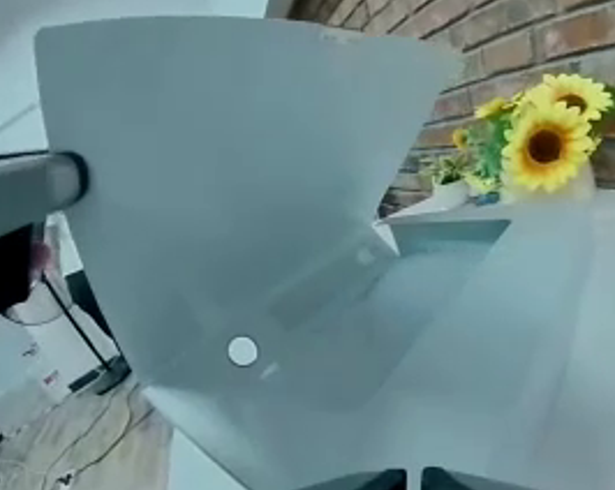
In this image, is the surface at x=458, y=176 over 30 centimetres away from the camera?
yes
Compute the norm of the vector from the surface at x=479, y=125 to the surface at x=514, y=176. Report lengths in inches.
5.6 inches
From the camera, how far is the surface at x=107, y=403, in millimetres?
2416 millimetres
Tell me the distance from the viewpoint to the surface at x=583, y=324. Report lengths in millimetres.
192 millimetres
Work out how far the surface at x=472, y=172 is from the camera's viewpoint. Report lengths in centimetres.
41.2 centimetres
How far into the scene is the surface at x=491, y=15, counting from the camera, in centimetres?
46.7 centimetres
